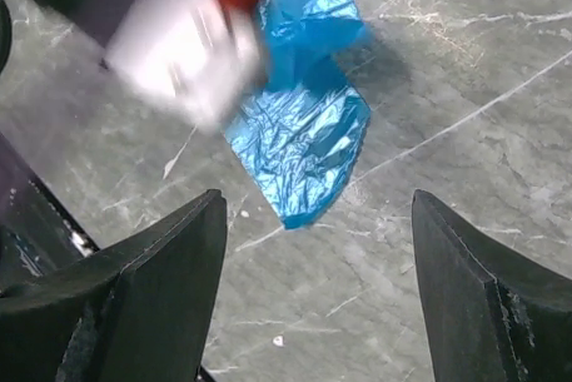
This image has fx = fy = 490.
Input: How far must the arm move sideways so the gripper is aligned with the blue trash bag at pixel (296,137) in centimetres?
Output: 2.7 left
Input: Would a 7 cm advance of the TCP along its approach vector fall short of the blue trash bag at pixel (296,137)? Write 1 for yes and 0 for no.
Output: 1
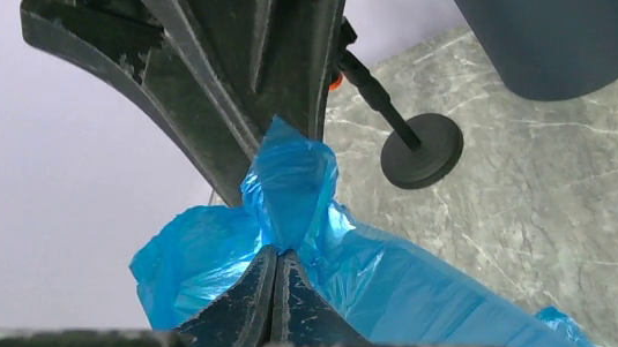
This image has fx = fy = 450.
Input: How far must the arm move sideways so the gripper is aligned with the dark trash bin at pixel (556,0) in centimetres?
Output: 22.7 right
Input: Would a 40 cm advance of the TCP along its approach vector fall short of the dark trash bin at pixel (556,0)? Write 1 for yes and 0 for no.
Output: 0
